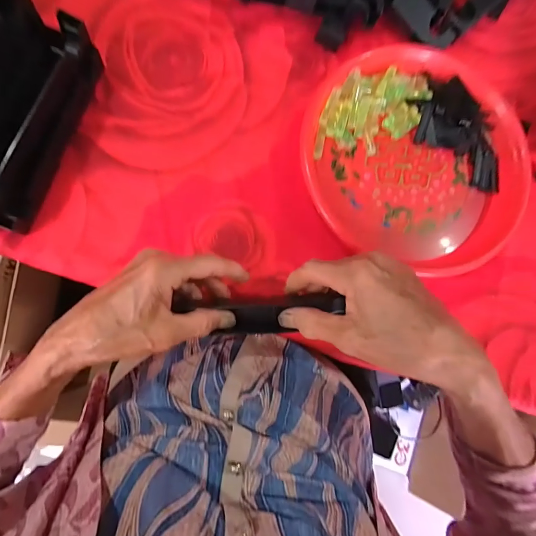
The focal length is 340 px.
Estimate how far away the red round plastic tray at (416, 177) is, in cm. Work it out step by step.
Edge pixels: (420, 46), (420, 275)
Actual span ≈ 25.3 cm
Apparent span = 275 − 46 = 229 px
Depth = focal length × actual span / apparent span = 340 × 25.3 / 229 = 37.6 cm
